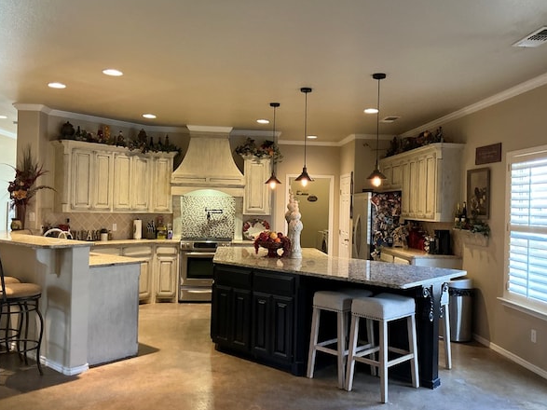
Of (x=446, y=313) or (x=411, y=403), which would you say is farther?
(x=446, y=313)

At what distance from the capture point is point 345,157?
835 cm

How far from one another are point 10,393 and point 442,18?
413 cm

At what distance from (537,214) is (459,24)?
2120mm

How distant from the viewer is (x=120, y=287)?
4469 mm

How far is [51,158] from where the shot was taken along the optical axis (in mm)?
6342

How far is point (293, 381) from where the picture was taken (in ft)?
12.8

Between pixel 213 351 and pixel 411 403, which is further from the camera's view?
pixel 213 351

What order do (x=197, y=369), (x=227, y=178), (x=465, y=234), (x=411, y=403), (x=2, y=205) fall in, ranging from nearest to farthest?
(x=411, y=403) < (x=197, y=369) < (x=465, y=234) < (x=227, y=178) < (x=2, y=205)

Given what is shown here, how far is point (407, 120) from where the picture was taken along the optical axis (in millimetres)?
6401

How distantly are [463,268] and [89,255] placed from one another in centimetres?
425

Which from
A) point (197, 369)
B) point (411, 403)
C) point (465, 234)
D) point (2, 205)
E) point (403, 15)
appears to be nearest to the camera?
point (403, 15)

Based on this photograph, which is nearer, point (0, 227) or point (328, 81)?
point (328, 81)

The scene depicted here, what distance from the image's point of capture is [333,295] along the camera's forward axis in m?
3.83

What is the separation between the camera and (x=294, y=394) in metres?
3.64

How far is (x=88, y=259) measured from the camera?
412 cm

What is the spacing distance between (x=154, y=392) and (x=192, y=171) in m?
4.11

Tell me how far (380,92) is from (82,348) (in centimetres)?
384

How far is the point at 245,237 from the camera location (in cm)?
760

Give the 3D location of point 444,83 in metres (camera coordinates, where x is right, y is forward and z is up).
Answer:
(1.68, 4.49, 1.20)

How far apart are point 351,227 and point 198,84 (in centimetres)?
410

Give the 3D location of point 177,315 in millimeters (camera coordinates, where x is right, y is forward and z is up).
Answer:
(-1292, 6235, -1488)

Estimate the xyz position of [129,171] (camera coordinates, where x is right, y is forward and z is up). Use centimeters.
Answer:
(-218, 703, 50)
